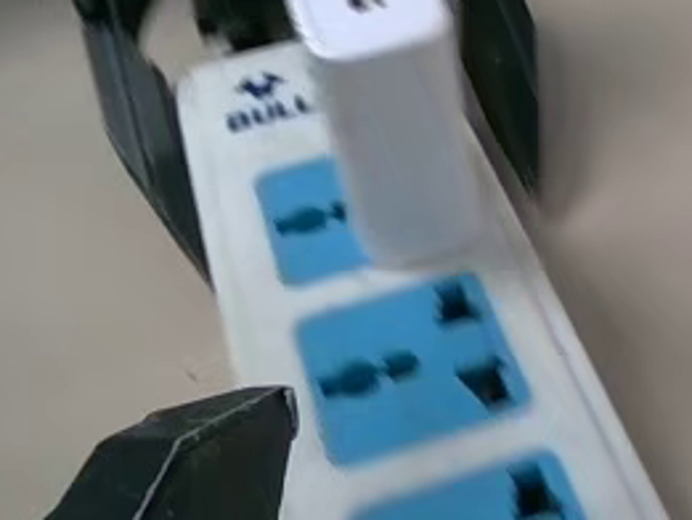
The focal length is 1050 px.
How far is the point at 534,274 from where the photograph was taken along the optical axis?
193mm

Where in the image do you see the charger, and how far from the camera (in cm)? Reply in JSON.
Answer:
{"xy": [375, 88], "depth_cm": 17.2}

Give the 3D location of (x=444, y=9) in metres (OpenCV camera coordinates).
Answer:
(0.016, -0.041, 0.171)

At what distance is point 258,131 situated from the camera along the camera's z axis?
0.770 ft

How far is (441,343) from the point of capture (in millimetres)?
185

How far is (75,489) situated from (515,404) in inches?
4.33

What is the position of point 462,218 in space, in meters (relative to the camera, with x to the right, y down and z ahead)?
(0.022, -0.008, 0.195)

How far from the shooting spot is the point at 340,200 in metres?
0.214

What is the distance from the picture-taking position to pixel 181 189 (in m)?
0.244

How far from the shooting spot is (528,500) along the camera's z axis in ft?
0.544

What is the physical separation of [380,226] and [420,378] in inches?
1.15

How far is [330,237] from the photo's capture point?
0.208 metres

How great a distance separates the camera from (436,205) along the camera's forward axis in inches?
7.50

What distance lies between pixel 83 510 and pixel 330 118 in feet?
0.372
